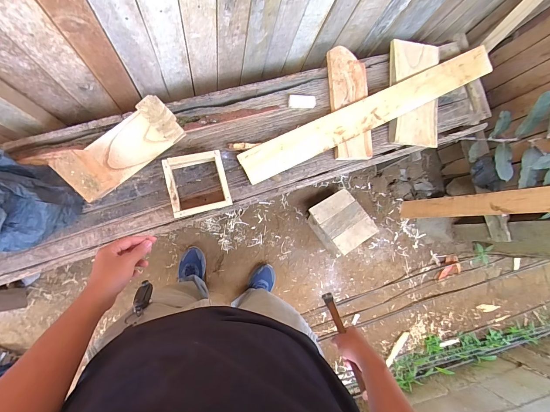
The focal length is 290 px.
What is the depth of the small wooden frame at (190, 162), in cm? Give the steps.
Endpoints: (189, 154), (203, 212)
True size ≈ 16.3 cm
Apparent size = √((203 − 189)² + (212 − 154)²) = 60 px
Distance from the camera = focal length × true size ÷ apparent size = 290 × 16.3 ÷ 60 = 78.8 cm
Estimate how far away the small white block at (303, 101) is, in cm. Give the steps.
Endpoints: (288, 101), (316, 102)
True size ≈ 8.8 cm
Apparent size = √((316 − 288)² + (102 − 101)²) = 28 px
Distance from the camera = focal length × true size ÷ apparent size = 290 × 8.8 ÷ 28 = 91.1 cm
